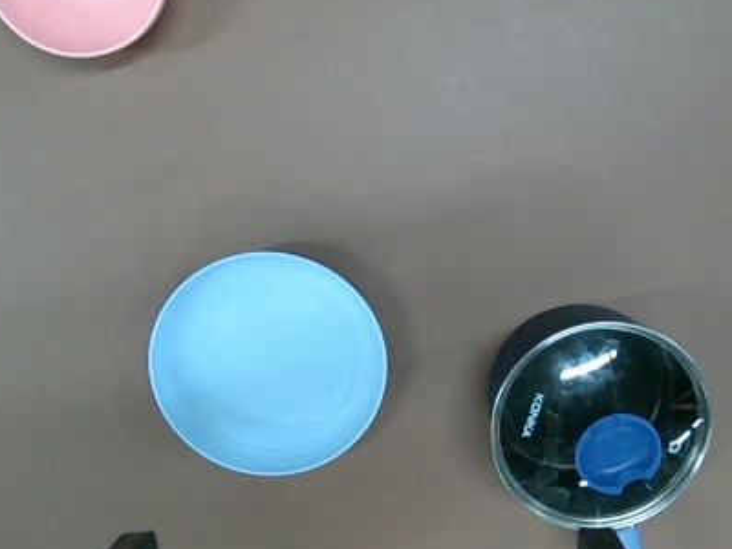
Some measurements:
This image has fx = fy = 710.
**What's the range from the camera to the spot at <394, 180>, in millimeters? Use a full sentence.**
The spot at <394, 180> lies at roughly 592 millimeters from the camera.

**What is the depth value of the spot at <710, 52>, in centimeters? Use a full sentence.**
Seen from the camera, the spot at <710, 52> lies at a depth of 55.5 centimeters.

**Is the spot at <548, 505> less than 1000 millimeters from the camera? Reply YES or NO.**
YES.

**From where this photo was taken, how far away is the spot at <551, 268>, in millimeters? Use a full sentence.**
The spot at <551, 268> appears at a camera distance of 596 millimeters.

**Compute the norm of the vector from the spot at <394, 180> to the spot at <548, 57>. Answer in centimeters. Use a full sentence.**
Between the spot at <394, 180> and the spot at <548, 57>, the distance is 15.9 centimeters.

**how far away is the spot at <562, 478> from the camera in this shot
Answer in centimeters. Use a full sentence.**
Along the camera's viewing axis, the spot at <562, 478> is 53.4 centimeters out.

